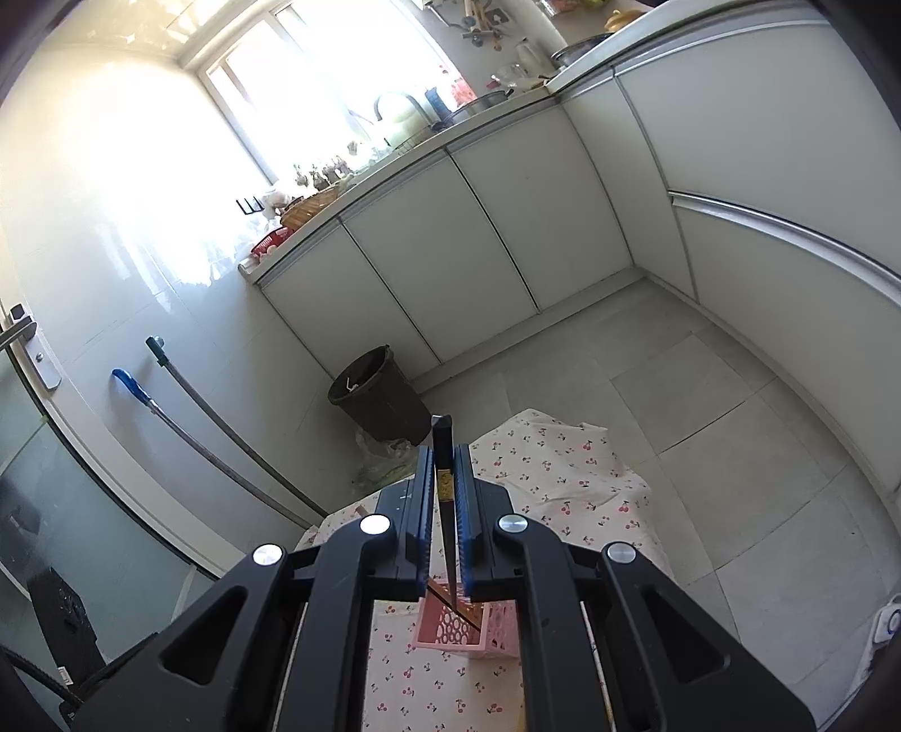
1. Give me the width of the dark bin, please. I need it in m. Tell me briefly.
It's about 0.212 metres across.
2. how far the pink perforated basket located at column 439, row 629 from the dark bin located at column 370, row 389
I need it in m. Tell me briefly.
That's roughly 0.772 metres.
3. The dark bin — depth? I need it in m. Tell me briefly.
Depth: 0.993 metres.
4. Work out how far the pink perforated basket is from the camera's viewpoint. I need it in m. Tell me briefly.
About 0.279 metres from the camera.
